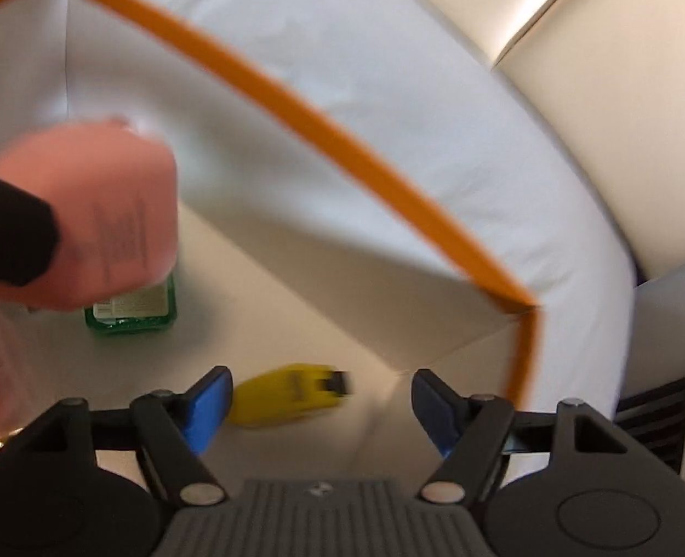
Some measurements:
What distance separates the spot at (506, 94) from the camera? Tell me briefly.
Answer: 564 mm.
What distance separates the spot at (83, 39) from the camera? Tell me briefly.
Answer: 166 mm.
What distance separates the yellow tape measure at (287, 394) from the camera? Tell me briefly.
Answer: 168 mm.
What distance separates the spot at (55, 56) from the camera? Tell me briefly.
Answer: 175 mm.
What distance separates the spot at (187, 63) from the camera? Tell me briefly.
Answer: 156 mm.
